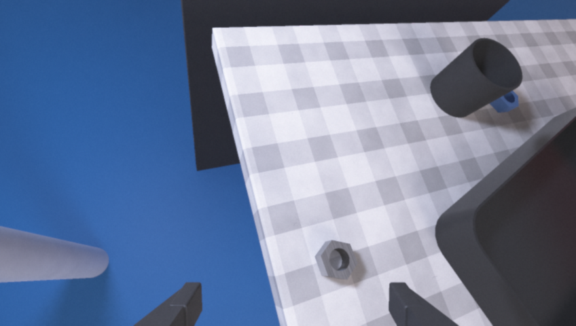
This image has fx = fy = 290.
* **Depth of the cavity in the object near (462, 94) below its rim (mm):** 52
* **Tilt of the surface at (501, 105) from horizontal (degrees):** 89
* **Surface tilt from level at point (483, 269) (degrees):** 90
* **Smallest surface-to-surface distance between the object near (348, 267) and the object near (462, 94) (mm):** 190
